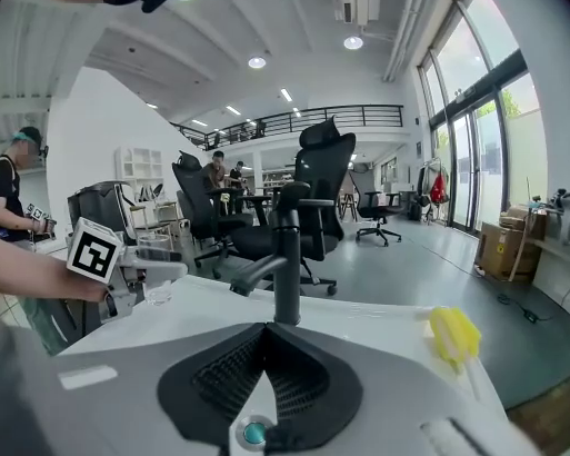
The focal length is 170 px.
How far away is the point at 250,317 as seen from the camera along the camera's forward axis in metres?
0.259

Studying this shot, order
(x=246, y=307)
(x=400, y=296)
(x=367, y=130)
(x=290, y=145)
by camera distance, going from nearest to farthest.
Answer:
(x=246, y=307) → (x=400, y=296) → (x=367, y=130) → (x=290, y=145)

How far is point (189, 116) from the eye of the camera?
5.631m

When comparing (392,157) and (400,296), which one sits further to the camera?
(392,157)

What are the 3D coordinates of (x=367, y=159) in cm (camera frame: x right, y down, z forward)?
(314.6, -261.2, 597.2)

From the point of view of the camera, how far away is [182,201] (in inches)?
77.79

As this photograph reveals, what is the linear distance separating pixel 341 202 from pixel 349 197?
1.111 feet

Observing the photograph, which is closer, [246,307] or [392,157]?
[246,307]

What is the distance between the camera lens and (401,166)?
490.0 centimetres

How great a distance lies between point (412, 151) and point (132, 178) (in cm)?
698.8

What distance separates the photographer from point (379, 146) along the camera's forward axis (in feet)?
16.644

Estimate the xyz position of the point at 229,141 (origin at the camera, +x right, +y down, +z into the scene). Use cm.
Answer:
(-217.9, -353.5, 621.8)

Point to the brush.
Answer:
[455, 337]

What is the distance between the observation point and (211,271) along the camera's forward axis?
141.9cm

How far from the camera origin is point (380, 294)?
1.055 m

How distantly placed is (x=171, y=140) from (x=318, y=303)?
15.805 ft

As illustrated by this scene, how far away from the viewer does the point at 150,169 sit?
282.2 centimetres

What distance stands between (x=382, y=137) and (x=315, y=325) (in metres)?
6.028
